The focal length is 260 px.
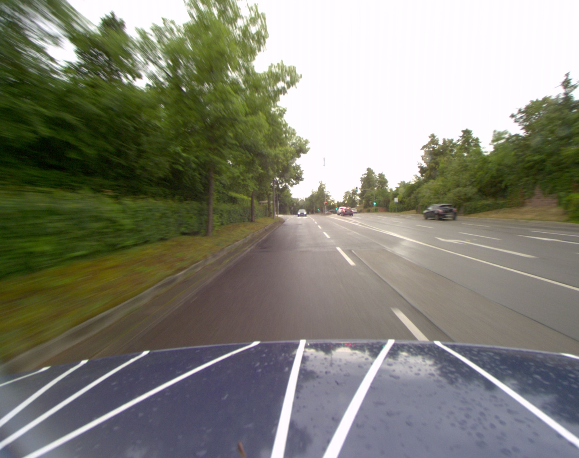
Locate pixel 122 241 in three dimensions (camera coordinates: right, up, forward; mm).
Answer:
(-3684, -260, 6071)

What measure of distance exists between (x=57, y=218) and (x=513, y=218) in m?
23.5

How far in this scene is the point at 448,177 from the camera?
108ft

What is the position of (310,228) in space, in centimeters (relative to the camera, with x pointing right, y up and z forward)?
(158, 9, 1896)

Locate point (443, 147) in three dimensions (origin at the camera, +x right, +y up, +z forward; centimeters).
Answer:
(2553, 1340, 4095)

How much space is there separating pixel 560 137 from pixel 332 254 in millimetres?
21834

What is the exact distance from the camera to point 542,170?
1835 centimetres

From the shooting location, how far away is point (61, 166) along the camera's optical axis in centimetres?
910

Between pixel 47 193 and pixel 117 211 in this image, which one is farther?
pixel 47 193

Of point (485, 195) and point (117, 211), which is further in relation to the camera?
point (485, 195)

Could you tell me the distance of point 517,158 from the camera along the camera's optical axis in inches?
770

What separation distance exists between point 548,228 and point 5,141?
67.2 ft

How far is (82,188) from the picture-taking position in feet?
32.0

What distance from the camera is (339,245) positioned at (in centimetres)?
1068

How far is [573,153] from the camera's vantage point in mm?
15753

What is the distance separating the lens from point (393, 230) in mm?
15127

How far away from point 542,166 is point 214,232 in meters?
23.2

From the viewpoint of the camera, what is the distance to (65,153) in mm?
8735

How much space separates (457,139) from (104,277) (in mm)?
73262

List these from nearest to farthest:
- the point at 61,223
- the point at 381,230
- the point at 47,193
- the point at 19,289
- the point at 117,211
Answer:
the point at 19,289 → the point at 61,223 → the point at 117,211 → the point at 47,193 → the point at 381,230

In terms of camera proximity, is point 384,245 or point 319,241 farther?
point 319,241

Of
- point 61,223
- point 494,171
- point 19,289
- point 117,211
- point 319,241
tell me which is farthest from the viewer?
point 494,171

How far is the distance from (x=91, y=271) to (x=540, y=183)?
2649 centimetres
